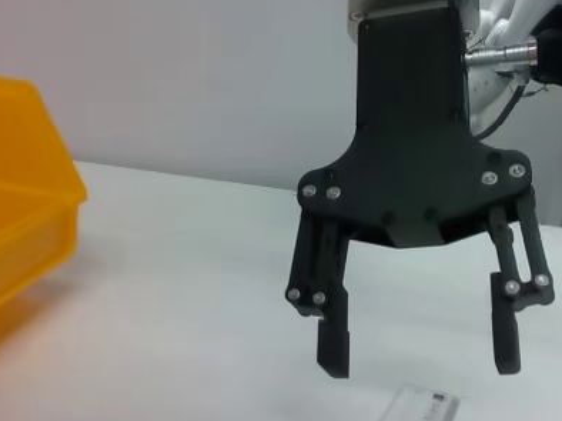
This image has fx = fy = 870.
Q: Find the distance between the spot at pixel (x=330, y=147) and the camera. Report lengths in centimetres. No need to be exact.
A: It's 80 centimetres away.
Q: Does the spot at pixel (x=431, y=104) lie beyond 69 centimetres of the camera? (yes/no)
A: No.
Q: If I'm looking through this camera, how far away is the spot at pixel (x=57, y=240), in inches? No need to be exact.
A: The spot at pixel (x=57, y=240) sits about 19 inches away.
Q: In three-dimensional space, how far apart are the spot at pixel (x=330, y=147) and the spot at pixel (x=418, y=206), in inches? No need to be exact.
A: Approximately 19 inches.
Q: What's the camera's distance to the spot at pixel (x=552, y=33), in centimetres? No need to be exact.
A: Roughly 187 centimetres.
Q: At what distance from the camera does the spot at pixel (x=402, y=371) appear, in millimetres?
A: Around 466 millimetres.
